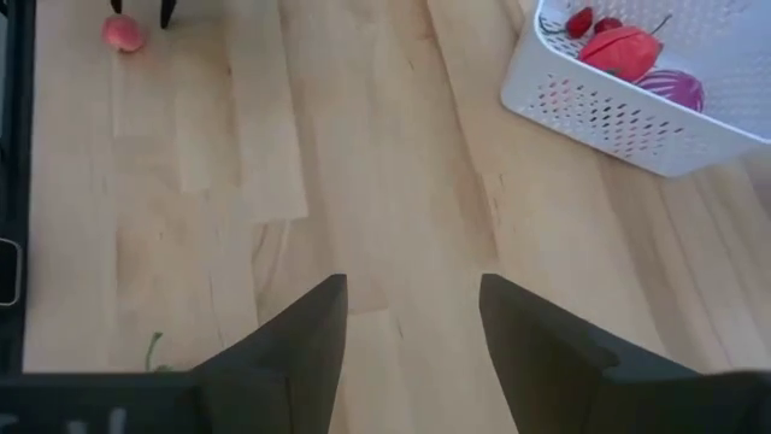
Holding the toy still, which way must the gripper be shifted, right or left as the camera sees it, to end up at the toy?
Right
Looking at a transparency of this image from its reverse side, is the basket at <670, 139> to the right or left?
Left
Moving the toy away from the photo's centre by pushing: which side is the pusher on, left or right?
Left
